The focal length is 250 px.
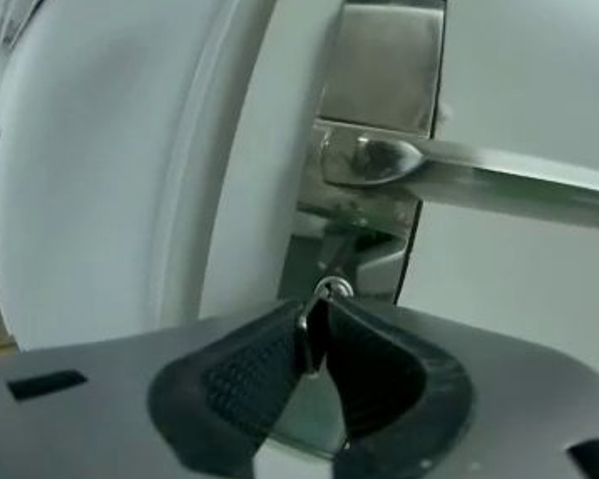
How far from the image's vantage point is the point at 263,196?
0.577 ft

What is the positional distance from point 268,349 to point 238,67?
255 mm

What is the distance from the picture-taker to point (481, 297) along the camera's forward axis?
14.4 centimetres

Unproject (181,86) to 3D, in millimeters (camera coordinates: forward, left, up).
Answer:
(267, 156, 188)

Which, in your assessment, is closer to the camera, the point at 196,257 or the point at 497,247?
the point at 497,247

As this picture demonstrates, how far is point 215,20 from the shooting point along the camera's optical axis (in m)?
0.241

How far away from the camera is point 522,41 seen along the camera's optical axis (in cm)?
9.7

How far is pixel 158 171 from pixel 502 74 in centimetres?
35.9

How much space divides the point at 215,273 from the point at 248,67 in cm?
19.7

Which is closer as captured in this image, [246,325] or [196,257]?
[246,325]

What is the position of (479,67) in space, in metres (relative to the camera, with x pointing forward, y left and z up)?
(0.114, -0.117, 0.104)

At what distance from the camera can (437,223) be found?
14.8 centimetres

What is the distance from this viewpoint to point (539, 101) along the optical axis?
0.341 feet

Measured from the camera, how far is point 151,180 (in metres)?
0.296

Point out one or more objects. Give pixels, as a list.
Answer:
- lever handle (512, 186)
- brushed-metal lock plate (382, 72)
- key (323, 293)
- white door (579, 5)

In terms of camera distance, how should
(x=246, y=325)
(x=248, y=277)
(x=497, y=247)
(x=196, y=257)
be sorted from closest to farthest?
(x=246, y=325) → (x=497, y=247) → (x=248, y=277) → (x=196, y=257)

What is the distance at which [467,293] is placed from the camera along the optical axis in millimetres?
147

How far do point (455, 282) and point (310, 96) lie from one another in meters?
0.157
